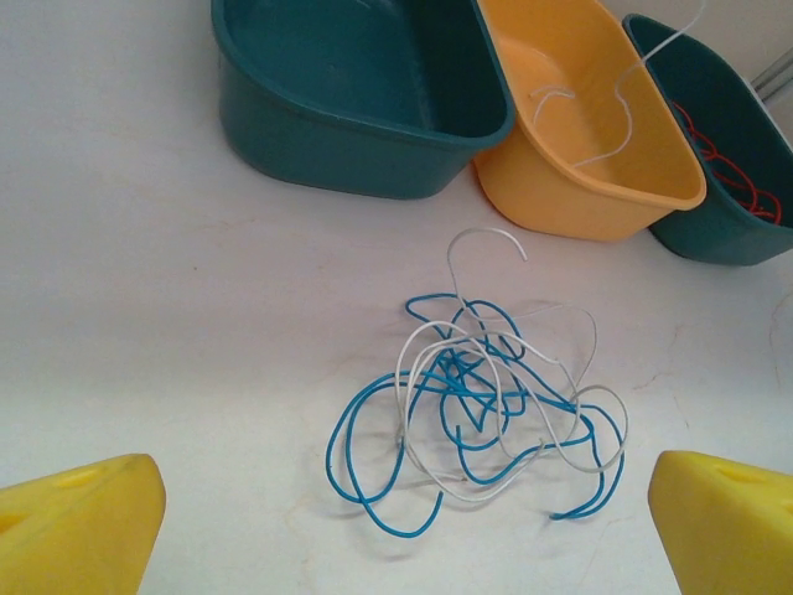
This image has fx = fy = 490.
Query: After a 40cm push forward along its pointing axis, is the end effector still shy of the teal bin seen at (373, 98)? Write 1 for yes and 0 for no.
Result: 0
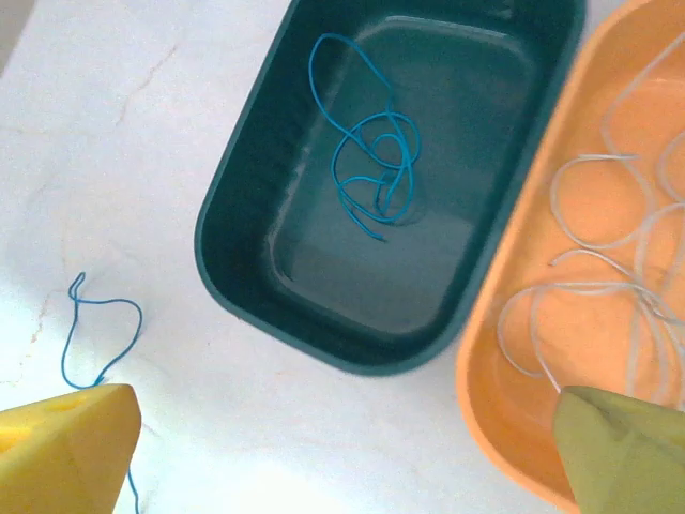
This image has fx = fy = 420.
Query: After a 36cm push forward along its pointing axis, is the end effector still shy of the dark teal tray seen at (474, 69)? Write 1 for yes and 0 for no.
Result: 0
